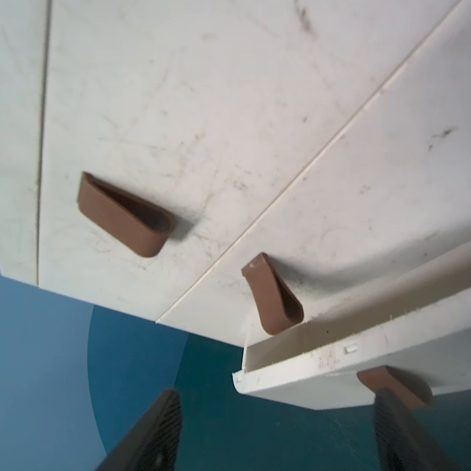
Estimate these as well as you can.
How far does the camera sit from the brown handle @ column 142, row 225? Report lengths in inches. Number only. 4.4
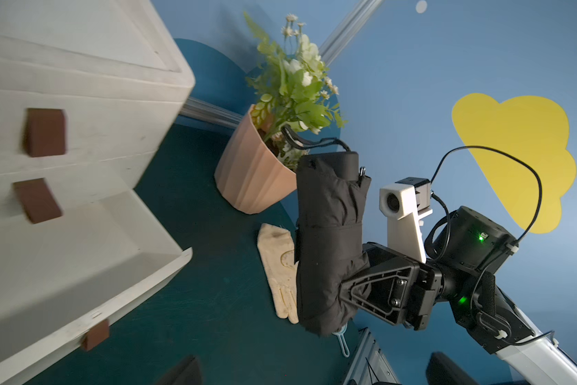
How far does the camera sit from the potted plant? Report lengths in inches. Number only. 19.2
